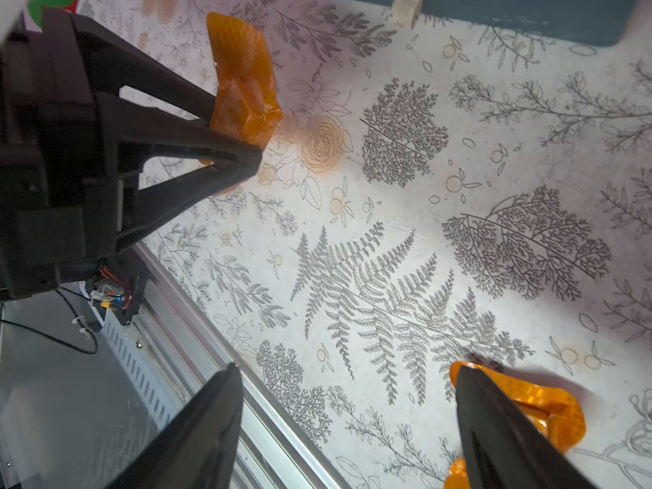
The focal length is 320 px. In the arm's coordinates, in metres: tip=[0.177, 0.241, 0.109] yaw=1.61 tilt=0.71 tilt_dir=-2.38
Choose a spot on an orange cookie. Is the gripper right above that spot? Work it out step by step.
Orange cookie: at (550, 409)
Going straight down, the gripper lands at: (436, 311)
Offset right in the picture ≈ 0.055 m
Offset up in the picture ≈ -0.032 m
Picture right, in the arm's axes = (cos(yaw), sin(yaw)) = (cos(1.61), sin(1.61)) = (-0.039, 0.999)
Picture up, in the arm's axes = (-sin(yaw), cos(yaw)) = (-0.999, -0.039)
Move = offset right * picture right + offset up * picture up = 0.055 * (-0.039, 0.999) + (-0.032) * (-0.999, -0.039) = (0.030, 0.056) m
Goal = tip + move = (0.177, 0.241) + (0.030, 0.056) = (0.207, 0.297) m
Distance to move = sqrt(0.030^2 + 0.056^2) = 0.064 m
Lined up (within 0.02 m)? 0.064 >= 0.02, so no
